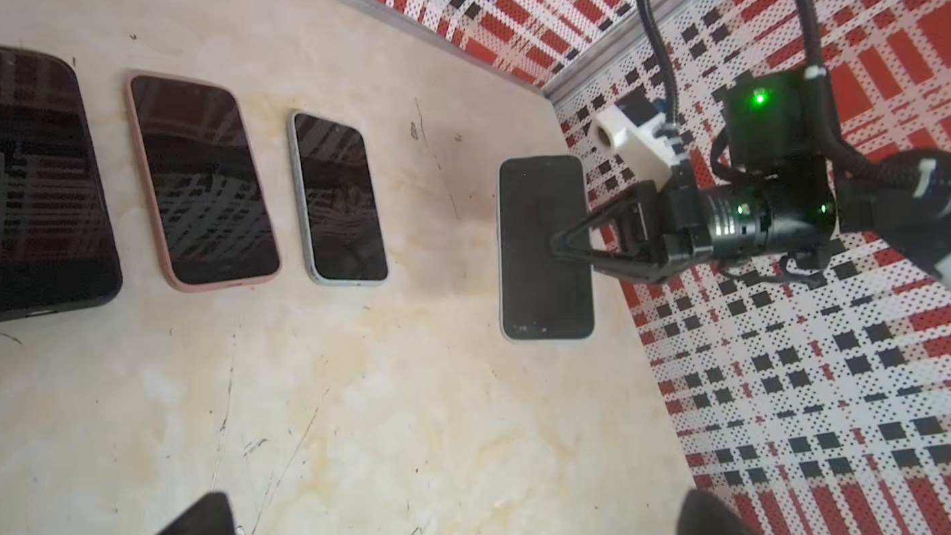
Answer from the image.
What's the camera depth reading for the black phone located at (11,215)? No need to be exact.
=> 24 cm
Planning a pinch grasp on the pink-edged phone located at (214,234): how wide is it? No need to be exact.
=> 7 cm
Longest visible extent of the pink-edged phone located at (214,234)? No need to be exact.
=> 15 cm
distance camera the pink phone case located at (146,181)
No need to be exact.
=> 29 cm
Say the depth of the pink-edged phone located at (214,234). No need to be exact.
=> 31 cm
